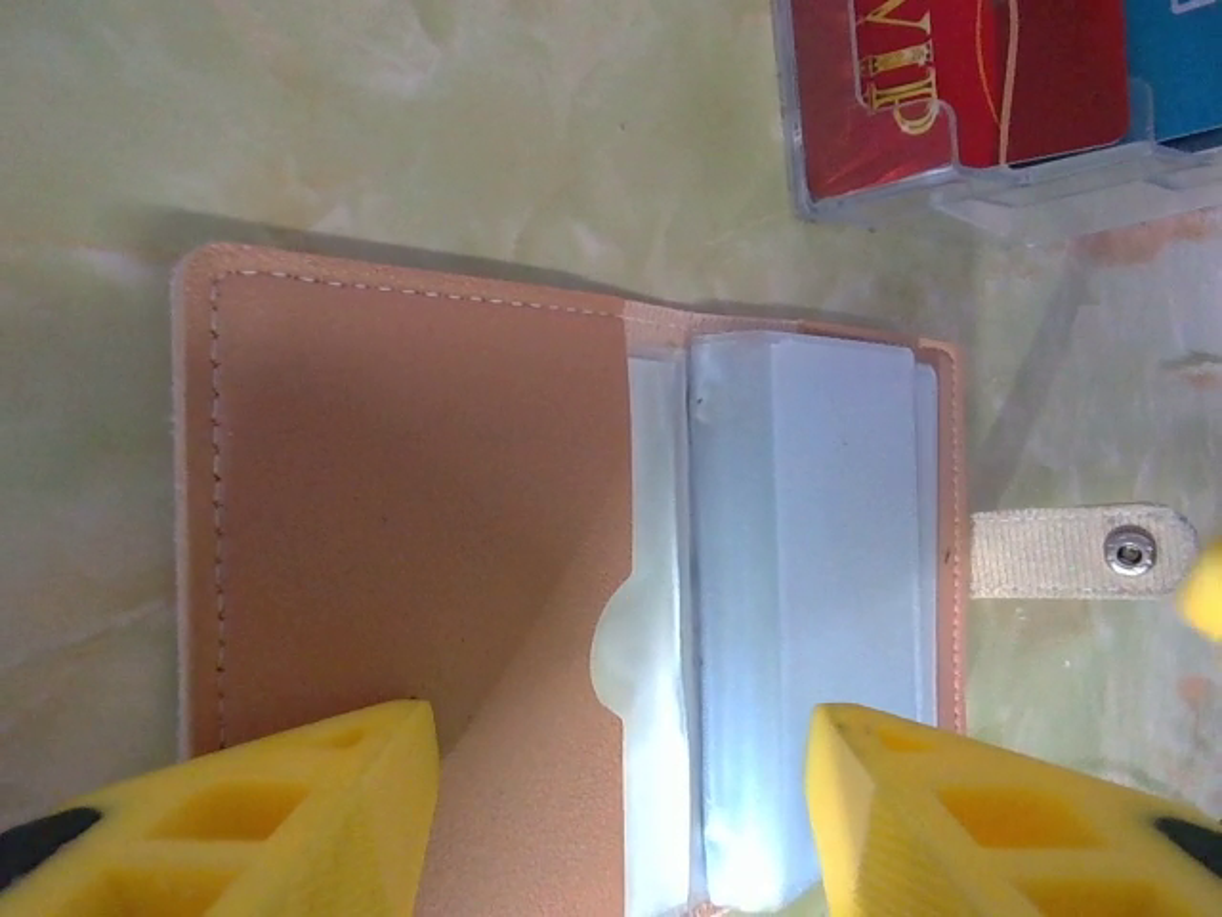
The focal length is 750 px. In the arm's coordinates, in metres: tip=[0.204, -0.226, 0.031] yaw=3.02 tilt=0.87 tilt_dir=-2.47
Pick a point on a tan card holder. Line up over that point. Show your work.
Tan card holder: pixel (409, 535)
Going straight down, the gripper lands at: (541, 668)
Offset right in the picture ≈ -0.021 m
Offset up in the picture ≈ 0.020 m
Picture right, in the arm's axes = (cos(yaw), sin(yaw)) = (cos(3.02), sin(3.02)) = (-0.993, 0.121)
Picture up, in the arm's axes = (-sin(yaw), cos(yaw)) = (-0.121, -0.993)
Move = offset right · picture right + offset up · picture up = -0.021 · (-0.993, 0.121) + 0.020 · (-0.121, -0.993) = (0.018, -0.022) m
Target = tip + move = (0.204, -0.226) + (0.018, -0.022) = (0.222, -0.248) m
Distance to move = √(0.018² + (-0.022)²) = 0.028 m
Lined up before moving (within 0.02 m)? 0.028 ≥ 0.02, so no
